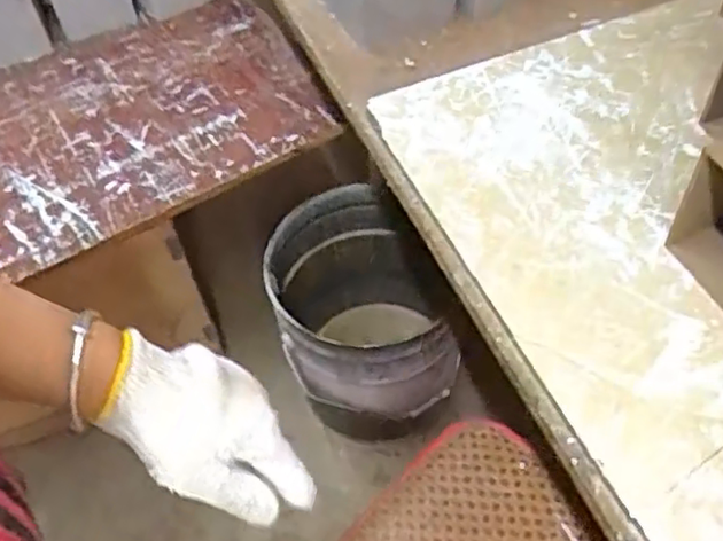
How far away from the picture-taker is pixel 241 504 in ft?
1.474

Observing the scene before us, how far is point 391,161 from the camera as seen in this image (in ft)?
2.315

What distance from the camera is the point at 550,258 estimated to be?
0.613 m

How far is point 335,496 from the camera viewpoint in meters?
1.282

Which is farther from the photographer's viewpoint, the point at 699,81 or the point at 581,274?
the point at 699,81

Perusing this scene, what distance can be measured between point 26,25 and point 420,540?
918mm

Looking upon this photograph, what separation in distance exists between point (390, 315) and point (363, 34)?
0.623 m

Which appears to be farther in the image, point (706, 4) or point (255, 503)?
point (706, 4)

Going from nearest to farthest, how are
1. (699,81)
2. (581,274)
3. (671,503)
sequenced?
(671,503)
(581,274)
(699,81)

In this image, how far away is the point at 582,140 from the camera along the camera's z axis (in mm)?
706

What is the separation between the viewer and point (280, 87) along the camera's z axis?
3.538 feet

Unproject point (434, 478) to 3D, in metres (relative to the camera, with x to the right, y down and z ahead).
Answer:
(0.069, 0.198, 0.717)

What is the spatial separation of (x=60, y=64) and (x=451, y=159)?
2.395 ft

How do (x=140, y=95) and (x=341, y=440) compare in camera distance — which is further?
(x=341, y=440)

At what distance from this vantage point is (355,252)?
128.5cm

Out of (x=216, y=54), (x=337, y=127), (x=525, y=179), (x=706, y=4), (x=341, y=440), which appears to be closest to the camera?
(x=525, y=179)

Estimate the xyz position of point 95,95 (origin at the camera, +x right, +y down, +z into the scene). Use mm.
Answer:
(-386, -254, 1095)

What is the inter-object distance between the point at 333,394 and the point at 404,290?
26.5cm

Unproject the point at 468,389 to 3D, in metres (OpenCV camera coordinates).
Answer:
(0.183, 0.202, 1.283)

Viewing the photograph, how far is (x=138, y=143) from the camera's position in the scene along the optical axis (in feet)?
3.351

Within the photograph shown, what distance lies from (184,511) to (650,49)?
858 mm

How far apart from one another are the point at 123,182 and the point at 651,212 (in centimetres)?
64.6

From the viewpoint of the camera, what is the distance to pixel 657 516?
490mm
